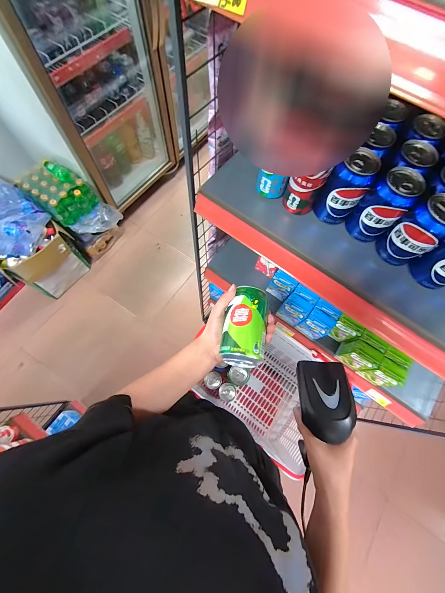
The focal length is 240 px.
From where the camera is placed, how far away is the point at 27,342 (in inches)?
54.10

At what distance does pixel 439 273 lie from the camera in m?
0.369

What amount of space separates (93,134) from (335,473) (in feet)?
5.554

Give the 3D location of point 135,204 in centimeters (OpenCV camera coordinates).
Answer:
(-59.3, -63.0, 165.3)

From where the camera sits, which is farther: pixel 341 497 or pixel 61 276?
pixel 61 276

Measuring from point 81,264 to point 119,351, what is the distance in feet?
1.901

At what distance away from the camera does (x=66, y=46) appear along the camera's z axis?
1.024 m

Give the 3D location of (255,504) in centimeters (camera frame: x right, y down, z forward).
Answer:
(3.6, 22.3, 25.9)

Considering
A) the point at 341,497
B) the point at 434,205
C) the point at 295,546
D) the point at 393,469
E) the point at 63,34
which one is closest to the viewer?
the point at 295,546

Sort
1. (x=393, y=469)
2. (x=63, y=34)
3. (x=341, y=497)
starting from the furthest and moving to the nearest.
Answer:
1. (x=393, y=469)
2. (x=63, y=34)
3. (x=341, y=497)

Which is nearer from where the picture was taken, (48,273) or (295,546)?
(295,546)

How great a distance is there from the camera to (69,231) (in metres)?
1.384

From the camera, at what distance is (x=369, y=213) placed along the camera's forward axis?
38.2cm

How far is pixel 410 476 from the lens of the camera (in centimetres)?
125.3

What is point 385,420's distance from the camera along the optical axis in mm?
807

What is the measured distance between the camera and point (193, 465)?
0.236m

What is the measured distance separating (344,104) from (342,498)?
0.572 m

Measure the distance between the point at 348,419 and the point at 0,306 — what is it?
1.810 metres

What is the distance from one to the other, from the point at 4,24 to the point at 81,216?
73.3 centimetres

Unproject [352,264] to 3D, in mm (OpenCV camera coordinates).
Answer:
(260, -64, 482)

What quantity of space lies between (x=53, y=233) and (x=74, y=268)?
0.231 metres

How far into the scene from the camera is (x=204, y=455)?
26.0cm
